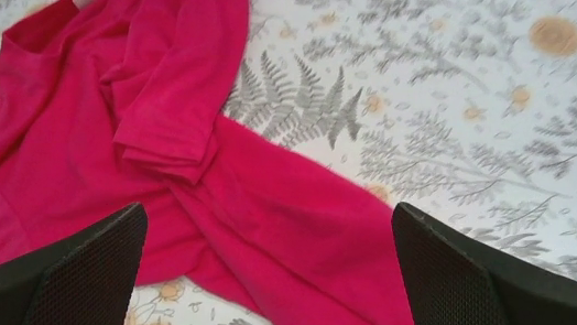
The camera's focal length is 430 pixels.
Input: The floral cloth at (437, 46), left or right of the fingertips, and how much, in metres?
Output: For the floral cloth at (437, 46): 0.144 m right.
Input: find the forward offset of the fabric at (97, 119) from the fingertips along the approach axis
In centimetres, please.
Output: About 18.5 cm, forward only.
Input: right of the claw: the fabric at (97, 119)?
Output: No
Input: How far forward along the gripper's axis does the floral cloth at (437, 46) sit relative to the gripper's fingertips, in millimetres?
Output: The floral cloth at (437, 46) is 233 mm ahead.
